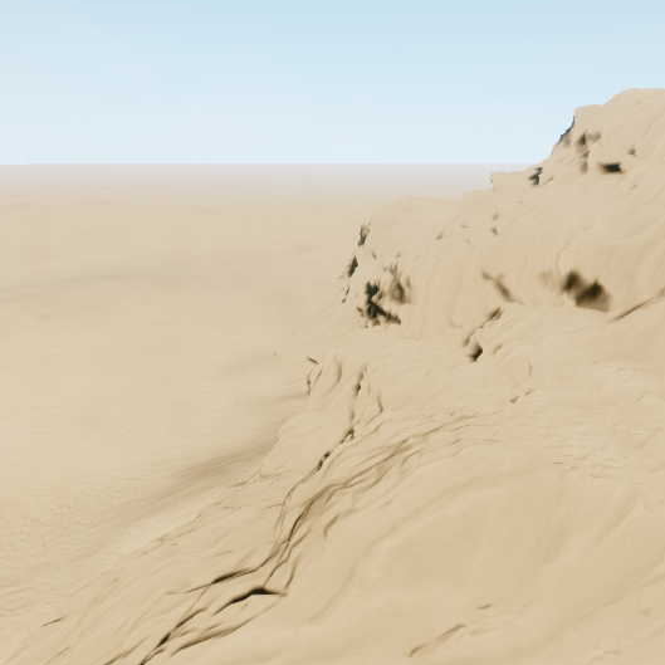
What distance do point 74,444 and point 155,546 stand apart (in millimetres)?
16474

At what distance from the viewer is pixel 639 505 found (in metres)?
12.0

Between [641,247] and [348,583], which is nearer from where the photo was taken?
[348,583]

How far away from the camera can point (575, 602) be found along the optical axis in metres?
11.7

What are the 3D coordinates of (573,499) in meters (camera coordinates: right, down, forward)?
(7.25, 5.00, 12.34)

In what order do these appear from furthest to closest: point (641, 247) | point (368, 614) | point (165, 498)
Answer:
1. point (165, 498)
2. point (641, 247)
3. point (368, 614)

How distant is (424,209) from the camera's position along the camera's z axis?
5618 cm

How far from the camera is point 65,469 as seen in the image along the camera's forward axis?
2827 centimetres

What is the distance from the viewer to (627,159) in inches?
1126

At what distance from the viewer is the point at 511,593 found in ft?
39.3

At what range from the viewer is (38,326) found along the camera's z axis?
39.1 meters

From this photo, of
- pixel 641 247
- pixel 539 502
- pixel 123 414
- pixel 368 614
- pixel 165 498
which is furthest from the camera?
pixel 123 414

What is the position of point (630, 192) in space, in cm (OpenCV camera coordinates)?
(1952, -918, 2602)

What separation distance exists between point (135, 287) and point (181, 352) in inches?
738

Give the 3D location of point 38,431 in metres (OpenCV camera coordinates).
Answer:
(-21.60, 7.23, 29.84)

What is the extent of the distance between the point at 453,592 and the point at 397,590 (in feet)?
5.55

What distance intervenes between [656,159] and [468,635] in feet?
105

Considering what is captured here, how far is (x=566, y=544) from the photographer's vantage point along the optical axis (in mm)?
12070

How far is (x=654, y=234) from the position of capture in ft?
72.8

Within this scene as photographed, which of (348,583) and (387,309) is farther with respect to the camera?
(387,309)

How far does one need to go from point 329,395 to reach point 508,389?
34.9 ft

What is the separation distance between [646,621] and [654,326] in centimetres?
1517
